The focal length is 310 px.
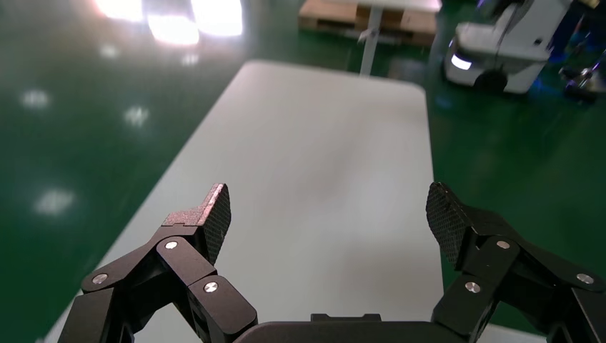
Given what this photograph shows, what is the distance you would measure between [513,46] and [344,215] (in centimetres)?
169.0

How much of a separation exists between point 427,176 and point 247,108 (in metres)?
0.45

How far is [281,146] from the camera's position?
2.247ft

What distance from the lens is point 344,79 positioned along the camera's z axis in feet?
2.93

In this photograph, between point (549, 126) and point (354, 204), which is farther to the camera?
point (549, 126)

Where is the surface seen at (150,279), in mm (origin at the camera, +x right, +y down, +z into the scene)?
(-49, 33, 98)

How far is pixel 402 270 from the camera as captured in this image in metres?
0.54

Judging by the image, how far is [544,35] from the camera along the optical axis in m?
1.60

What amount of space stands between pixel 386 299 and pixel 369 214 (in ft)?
0.53

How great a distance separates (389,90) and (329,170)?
0.38 metres

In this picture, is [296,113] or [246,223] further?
[296,113]

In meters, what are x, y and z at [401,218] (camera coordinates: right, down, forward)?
(0.193, 0.085, 0.610)

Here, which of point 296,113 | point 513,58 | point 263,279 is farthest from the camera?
point 513,58

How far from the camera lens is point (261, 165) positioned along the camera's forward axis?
643mm

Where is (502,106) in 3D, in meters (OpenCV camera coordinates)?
(1.180, -0.406, 1.829)

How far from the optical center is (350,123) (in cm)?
76.9

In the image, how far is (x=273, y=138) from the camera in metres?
0.70

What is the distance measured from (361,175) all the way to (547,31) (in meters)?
1.64

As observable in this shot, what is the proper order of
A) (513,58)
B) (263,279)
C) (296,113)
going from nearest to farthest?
(263,279) → (296,113) → (513,58)

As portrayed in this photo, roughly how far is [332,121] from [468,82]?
1.49m

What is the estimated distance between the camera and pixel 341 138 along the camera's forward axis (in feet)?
2.40

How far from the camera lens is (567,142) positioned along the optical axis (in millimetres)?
1687
